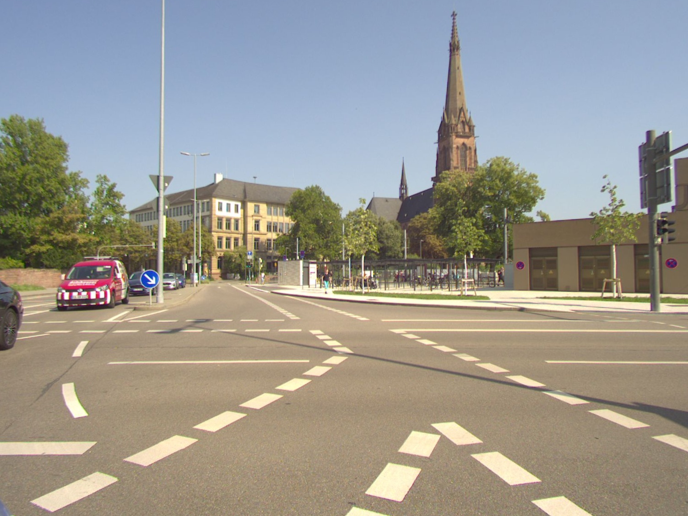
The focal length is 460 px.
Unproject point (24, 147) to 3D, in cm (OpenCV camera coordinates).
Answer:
(-4206, -1417, 5875)

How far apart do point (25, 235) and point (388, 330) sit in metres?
66.6

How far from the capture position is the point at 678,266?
26.3 m

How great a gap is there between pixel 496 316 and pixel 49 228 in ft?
205

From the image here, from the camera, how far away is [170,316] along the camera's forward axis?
42.1 feet

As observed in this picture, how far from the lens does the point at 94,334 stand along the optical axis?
371 inches

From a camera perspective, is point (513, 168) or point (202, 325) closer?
point (202, 325)

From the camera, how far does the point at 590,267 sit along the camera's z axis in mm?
29335

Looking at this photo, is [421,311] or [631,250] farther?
[631,250]

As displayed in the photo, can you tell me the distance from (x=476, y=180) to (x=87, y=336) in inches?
2898

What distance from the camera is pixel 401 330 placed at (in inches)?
396

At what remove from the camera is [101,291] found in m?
15.8

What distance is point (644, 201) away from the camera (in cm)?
1726

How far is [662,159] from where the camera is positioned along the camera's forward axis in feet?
51.9

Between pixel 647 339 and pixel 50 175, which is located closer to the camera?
pixel 647 339

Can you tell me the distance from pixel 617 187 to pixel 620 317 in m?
10.4

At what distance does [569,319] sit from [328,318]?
21.9 feet

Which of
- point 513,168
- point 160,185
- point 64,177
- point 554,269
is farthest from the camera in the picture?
point 513,168

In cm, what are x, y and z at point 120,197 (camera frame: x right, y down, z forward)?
(-3312, -867, 6651)

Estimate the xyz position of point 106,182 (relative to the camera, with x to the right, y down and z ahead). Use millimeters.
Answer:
(-33967, -10412, 64128)

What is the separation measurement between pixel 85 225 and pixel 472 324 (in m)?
65.9

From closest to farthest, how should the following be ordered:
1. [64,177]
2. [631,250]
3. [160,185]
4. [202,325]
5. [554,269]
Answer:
1. [202,325]
2. [160,185]
3. [631,250]
4. [554,269]
5. [64,177]

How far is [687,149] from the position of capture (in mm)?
14619
